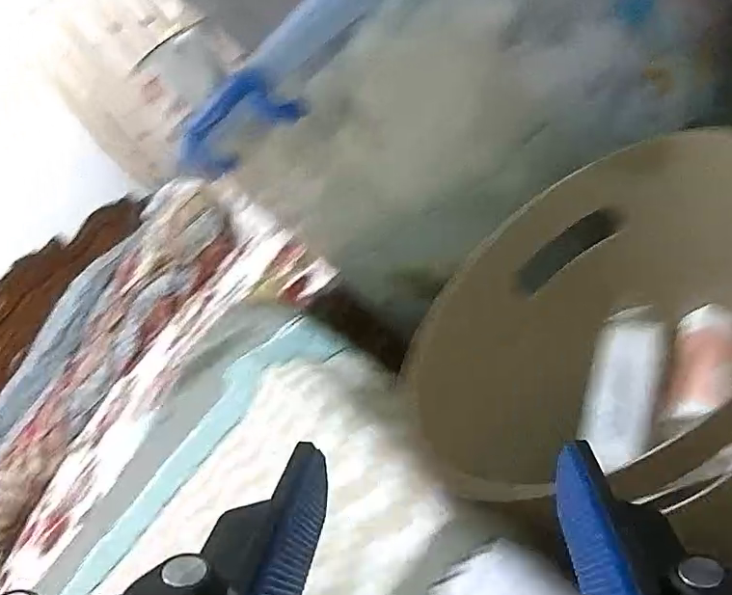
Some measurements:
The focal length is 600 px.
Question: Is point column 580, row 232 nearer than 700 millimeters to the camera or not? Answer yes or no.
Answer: Yes

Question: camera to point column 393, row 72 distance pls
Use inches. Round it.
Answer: 13 inches

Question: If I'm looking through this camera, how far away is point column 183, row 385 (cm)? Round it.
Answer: 62 centimeters

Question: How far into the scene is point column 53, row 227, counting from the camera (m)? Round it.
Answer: 2.34 meters

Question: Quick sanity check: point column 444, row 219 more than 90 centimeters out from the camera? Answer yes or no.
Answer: No

